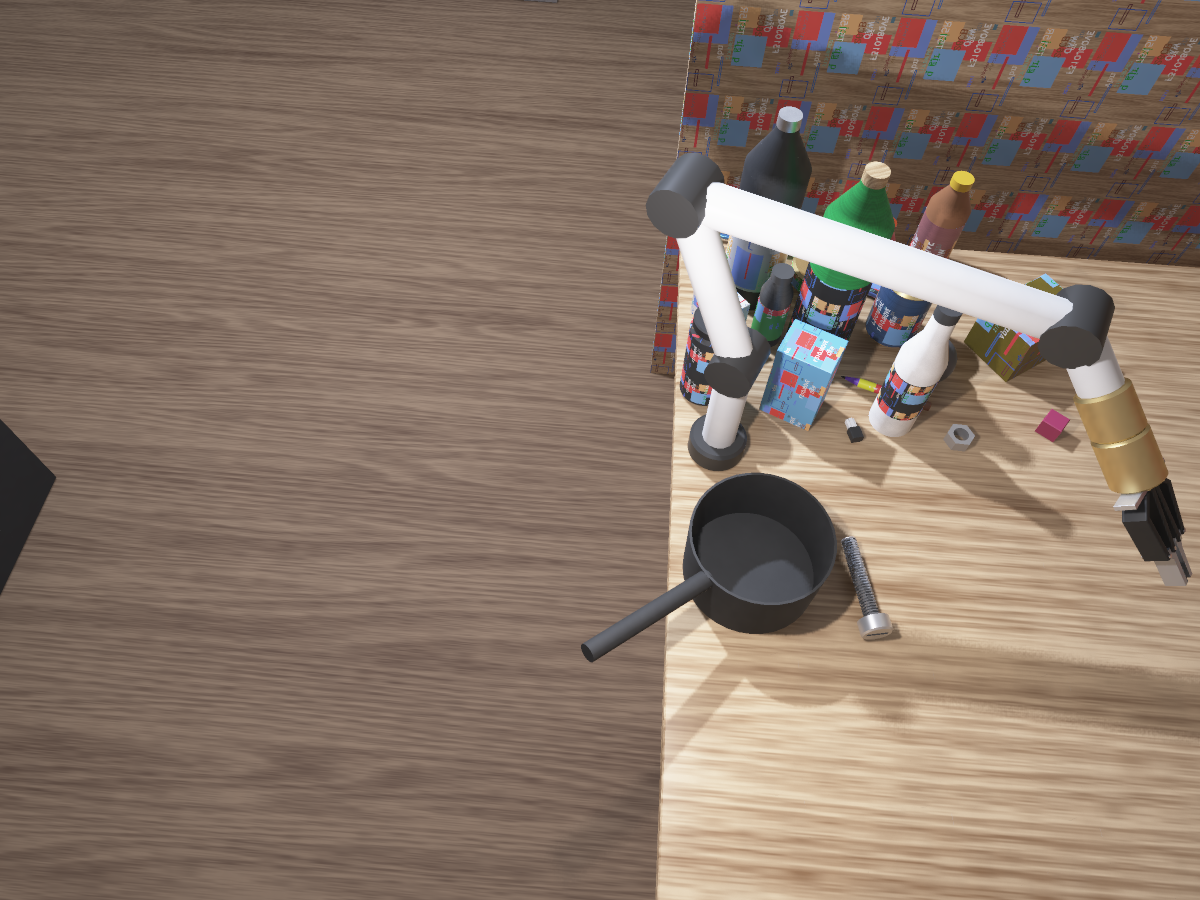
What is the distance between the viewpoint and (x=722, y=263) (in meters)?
0.91

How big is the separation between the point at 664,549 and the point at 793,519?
741 mm

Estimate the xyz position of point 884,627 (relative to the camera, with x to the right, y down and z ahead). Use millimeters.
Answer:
(329, 205, 1016)

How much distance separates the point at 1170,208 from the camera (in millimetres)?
1557

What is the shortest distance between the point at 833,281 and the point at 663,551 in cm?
82.5

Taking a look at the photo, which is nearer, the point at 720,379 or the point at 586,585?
the point at 720,379

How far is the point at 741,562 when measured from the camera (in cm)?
109.1

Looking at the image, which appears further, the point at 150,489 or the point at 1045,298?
the point at 150,489

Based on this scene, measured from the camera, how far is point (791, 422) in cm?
120.8

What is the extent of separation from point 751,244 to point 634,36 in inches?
74.17

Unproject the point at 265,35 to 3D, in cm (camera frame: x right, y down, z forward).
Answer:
(-104.2, -129.1, 273.6)

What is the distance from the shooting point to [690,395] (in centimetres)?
120.7

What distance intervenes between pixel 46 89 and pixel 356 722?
216.4 centimetres

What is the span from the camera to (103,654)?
1668 mm

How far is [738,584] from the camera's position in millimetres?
1075

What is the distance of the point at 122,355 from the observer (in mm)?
2051

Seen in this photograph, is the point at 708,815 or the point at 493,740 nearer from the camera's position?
the point at 708,815

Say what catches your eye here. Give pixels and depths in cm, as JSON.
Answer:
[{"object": "pot", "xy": [745, 555], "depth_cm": 109.6}, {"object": "plug", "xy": [853, 431], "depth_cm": 119.2}]
